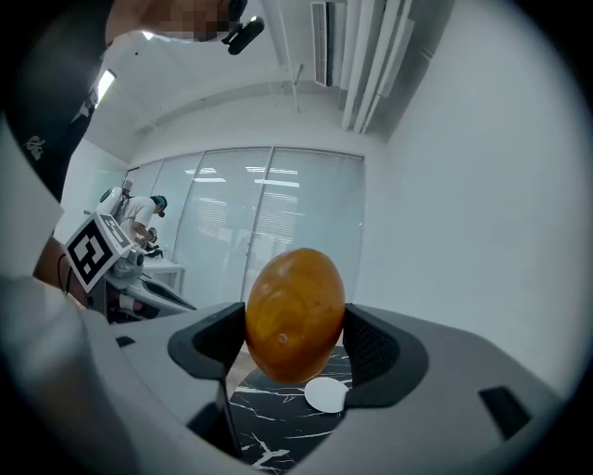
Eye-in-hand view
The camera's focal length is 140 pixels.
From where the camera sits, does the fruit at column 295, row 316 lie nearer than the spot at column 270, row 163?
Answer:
yes
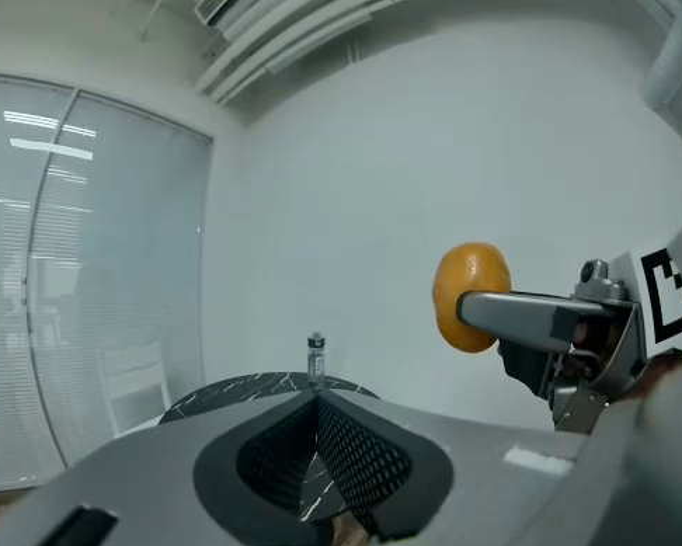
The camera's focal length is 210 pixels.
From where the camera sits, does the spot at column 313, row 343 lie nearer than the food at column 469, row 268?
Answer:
no
